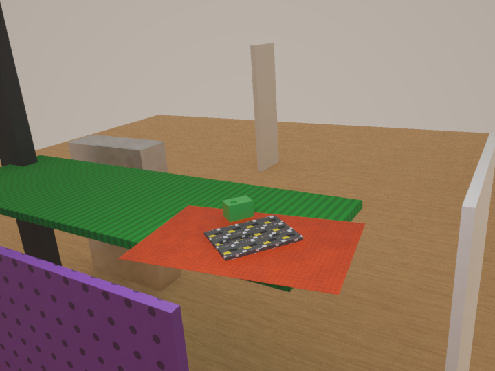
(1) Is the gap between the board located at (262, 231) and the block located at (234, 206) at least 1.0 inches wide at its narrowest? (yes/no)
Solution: Yes
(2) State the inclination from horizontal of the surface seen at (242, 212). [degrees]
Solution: 90
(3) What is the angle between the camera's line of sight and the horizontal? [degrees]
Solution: 20
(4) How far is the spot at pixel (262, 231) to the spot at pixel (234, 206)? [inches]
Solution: 5.3
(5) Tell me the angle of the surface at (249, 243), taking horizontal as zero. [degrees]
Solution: 0
